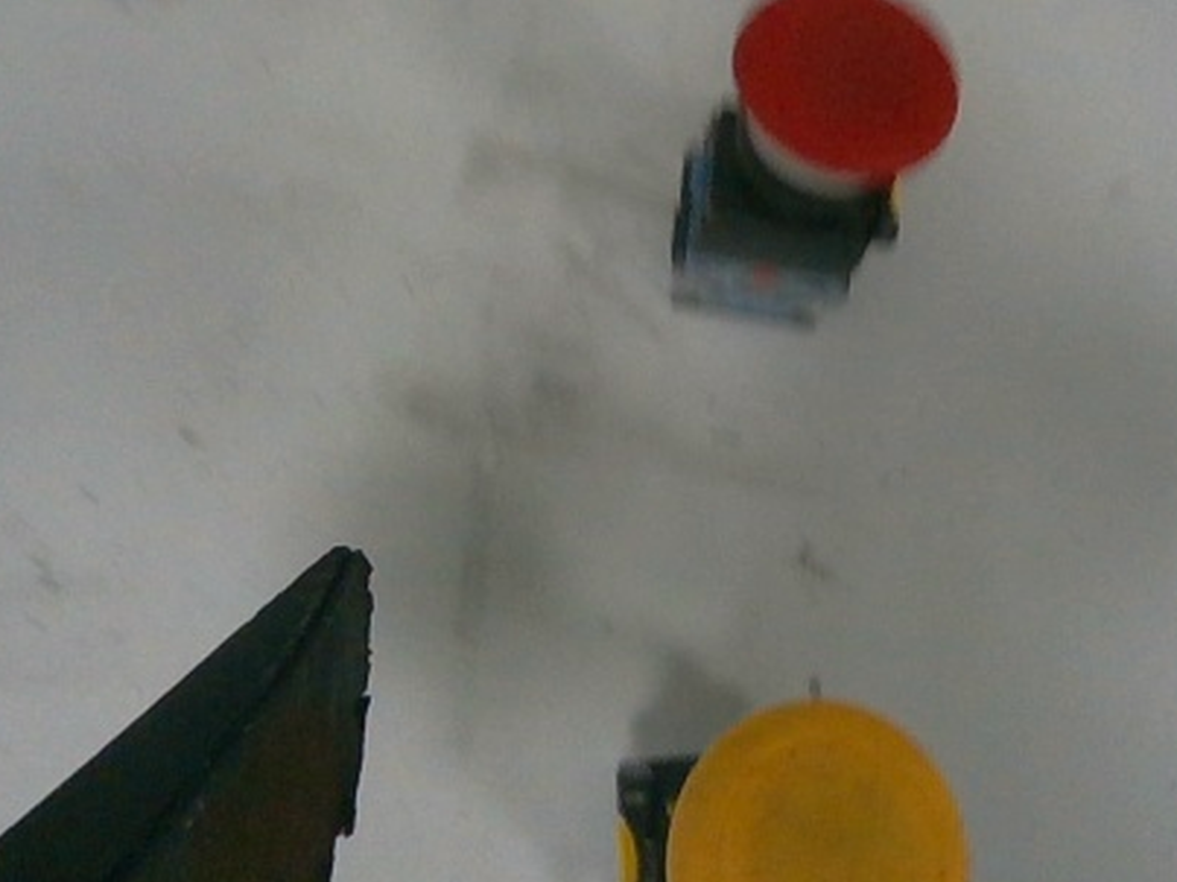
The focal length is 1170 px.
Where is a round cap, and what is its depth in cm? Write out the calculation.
Position in the image: (816, 842)
Edge pixels: (670, 838), (965, 838)
Size in pixels = 965 − 670 = 295 px
Physical size ≈ 3.6 cm
Depth = focal length × physical size / size in pixels = 1170 × 3.6 / 295 = 14.3 cm
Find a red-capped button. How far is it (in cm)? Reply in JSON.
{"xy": [845, 83], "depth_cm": 18.5}
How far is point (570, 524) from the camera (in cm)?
22.2
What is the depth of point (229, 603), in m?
0.204
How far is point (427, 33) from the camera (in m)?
0.258
